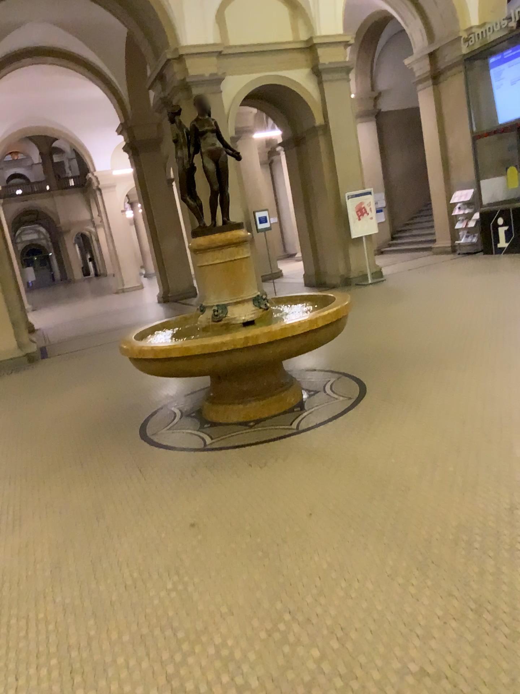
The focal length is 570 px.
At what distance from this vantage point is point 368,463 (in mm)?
3418

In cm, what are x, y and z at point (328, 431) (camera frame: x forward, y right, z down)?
(407, 49, 65)

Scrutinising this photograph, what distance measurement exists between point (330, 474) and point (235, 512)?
621mm

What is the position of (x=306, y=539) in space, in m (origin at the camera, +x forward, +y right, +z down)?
(2.72, 0.22, 0.94)

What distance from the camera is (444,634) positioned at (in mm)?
1975

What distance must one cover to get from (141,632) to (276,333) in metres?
2.23

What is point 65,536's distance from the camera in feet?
10.5

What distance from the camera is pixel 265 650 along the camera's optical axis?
2062mm

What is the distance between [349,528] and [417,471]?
0.66 metres

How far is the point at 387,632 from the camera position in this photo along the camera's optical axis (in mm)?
2035

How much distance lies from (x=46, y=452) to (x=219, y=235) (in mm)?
2243

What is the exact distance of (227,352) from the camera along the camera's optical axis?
395cm

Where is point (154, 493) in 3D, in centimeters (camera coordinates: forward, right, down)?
(354, -64, 95)

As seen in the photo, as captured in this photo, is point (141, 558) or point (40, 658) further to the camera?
point (141, 558)

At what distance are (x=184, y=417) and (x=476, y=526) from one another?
9.02 feet

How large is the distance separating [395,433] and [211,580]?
1727mm

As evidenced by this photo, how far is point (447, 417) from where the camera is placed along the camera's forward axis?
388 cm

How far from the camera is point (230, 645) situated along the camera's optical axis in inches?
83.5

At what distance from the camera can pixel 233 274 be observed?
15.1 feet
